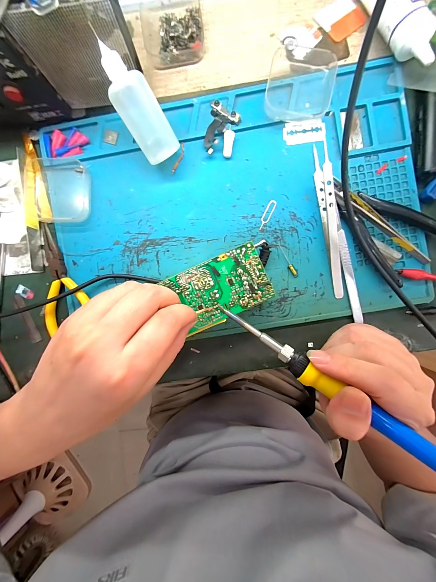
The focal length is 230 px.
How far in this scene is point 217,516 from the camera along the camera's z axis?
0.225 metres

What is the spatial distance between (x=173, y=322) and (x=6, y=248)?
0.774ft

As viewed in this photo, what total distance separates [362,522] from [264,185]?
34.0 centimetres

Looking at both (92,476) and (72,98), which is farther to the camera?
(92,476)

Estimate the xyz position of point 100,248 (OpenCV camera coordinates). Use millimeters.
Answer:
(-127, -46, 244)

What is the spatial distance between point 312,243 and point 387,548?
0.279 m

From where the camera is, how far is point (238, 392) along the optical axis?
40.9cm

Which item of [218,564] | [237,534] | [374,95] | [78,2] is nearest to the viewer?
[78,2]

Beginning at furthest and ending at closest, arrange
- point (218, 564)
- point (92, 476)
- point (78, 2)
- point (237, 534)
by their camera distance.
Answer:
point (92, 476)
point (237, 534)
point (218, 564)
point (78, 2)

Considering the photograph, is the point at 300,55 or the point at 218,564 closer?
the point at 218,564

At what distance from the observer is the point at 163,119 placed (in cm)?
20.9

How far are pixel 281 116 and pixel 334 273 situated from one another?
169 mm

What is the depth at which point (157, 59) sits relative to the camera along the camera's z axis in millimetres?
241

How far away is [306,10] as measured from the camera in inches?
9.20

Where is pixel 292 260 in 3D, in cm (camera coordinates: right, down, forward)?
(7.8, -3.2, 23.6)

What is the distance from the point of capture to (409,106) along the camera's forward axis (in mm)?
227

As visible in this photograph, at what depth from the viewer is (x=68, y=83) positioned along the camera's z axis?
0.688 ft

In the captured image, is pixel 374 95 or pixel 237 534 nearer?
pixel 237 534

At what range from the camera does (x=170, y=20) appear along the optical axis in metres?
0.221

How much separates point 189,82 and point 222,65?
39mm

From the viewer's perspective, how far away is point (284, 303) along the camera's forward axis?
0.776 feet

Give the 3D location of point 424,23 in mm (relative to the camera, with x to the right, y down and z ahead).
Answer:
(182, -236, 199)

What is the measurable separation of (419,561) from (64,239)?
1.464ft
